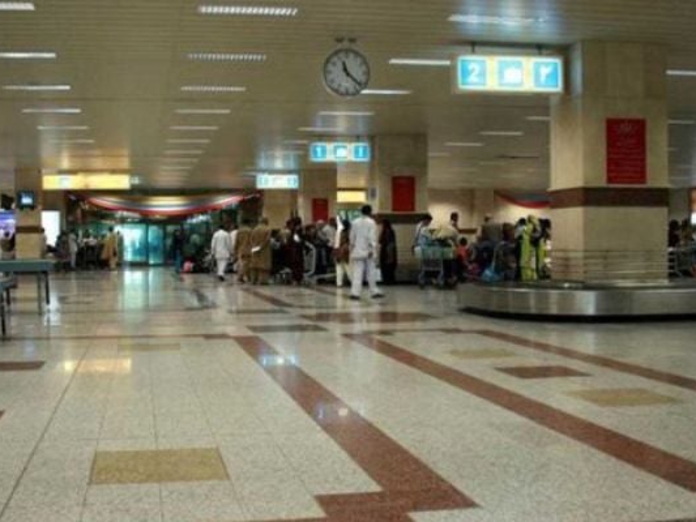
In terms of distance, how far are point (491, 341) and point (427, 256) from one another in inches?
431

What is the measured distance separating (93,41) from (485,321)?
22.8 ft

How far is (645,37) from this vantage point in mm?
13290

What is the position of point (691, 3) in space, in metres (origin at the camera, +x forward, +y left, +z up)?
(11.49, -4.36, 3.29)

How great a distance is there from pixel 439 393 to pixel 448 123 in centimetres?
1607

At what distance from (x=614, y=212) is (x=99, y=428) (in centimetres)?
1021

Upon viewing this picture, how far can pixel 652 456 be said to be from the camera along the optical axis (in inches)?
189

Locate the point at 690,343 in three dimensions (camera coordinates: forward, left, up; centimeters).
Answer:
(990, -374, -91)

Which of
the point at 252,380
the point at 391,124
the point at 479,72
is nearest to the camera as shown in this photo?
the point at 252,380

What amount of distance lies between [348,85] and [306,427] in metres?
8.13

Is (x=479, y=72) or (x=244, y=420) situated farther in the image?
(x=479, y=72)

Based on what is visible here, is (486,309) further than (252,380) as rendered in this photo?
Yes

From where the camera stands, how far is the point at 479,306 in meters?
13.5

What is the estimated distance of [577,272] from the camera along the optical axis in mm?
13673

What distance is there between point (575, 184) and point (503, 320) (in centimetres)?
260

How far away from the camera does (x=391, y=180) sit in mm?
23771

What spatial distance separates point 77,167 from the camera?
3152cm

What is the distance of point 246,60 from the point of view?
563 inches

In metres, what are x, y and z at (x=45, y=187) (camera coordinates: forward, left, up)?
(32.78, 11.59, 2.83)

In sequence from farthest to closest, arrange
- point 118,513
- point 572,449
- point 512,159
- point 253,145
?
point 512,159 → point 253,145 → point 572,449 → point 118,513

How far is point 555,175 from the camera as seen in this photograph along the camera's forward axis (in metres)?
14.4

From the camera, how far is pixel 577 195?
1362 centimetres

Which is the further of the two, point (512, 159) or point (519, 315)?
point (512, 159)
